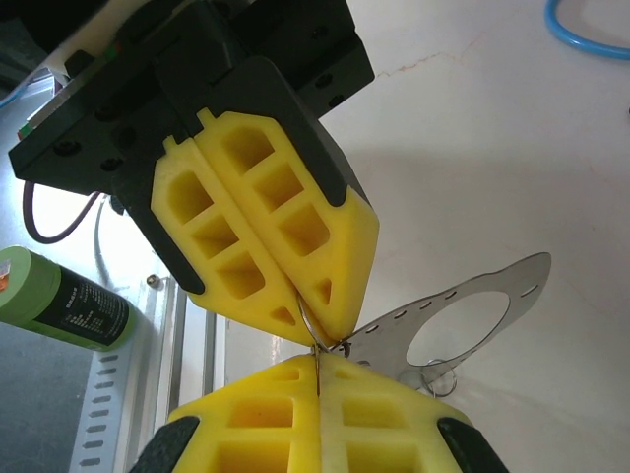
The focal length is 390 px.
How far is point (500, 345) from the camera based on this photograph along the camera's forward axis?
247mm

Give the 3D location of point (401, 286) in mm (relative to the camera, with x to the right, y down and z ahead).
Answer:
(65, 37, 285)

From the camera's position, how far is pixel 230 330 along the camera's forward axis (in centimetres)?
30.8

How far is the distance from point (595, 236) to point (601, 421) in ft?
0.391

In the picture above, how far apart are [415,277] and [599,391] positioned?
0.411 ft

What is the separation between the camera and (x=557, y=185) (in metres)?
0.288

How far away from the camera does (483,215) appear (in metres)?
0.294

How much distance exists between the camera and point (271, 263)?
0.309 ft

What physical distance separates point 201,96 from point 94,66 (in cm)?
3.3

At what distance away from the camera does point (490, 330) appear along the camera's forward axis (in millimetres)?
252

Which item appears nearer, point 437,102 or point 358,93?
point 437,102

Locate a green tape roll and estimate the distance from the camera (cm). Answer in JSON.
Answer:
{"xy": [59, 301], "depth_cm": 26.5}

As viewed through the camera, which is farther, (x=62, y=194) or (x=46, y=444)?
(x=62, y=194)

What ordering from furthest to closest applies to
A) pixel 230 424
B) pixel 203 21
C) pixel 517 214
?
pixel 517 214 > pixel 203 21 > pixel 230 424

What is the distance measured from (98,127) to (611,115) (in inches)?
14.29

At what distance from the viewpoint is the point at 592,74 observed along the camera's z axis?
1.078ft

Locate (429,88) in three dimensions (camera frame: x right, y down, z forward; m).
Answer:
(0.114, -0.144, 0.375)

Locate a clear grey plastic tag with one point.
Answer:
(463, 325)

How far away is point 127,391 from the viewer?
30.7 centimetres
